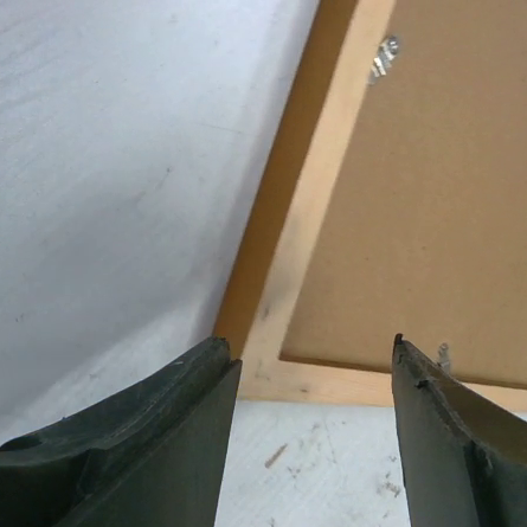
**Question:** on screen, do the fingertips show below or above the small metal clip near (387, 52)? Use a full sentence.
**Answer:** The fingertips appear below the small metal clip near (387, 52) in the photo.

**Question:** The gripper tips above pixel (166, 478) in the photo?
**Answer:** Yes.

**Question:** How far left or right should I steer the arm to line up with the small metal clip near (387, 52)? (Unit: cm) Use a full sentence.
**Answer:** Measured sideways from the fingers, the position of the small metal clip near (387, 52) is 2.5 cm to the right.

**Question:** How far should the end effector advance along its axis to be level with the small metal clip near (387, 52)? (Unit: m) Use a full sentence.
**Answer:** Depth-wise, along the approach, the small metal clip near (387, 52) lies in front of the fingers by 0.100 m.

